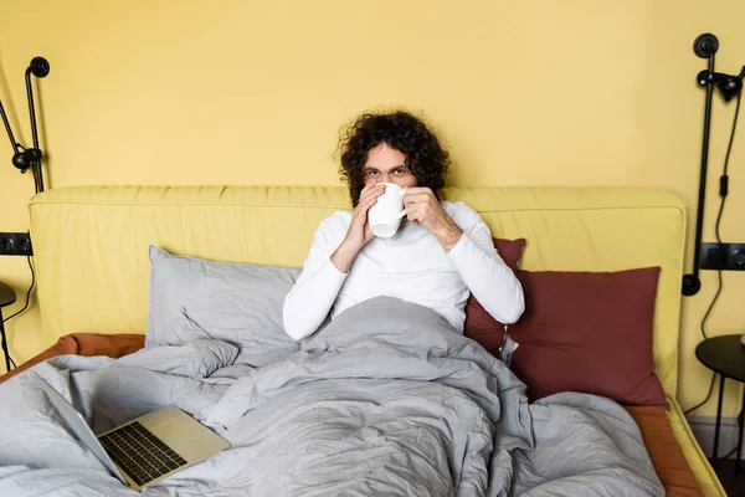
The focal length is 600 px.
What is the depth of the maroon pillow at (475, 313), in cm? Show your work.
Edge pixels: (520, 238), (495, 356)
Physical span ≈ 32.2 cm
Span in pixels = √((520 − 495)² + (356 − 238)²) = 121 px
Distance = focal length × physical span ÷ span in pixels = 600 × 32.2 ÷ 121 = 159.7 cm
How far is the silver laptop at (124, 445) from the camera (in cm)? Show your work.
Edge pixels: (55, 409), (230, 445)
Physical span ≈ 36.9 cm
Span in pixels = √((230 − 55)² + (445 − 409)²) = 179 px
Distance = focal length × physical span ÷ span in pixels = 600 × 36.9 ÷ 179 = 123.7 cm
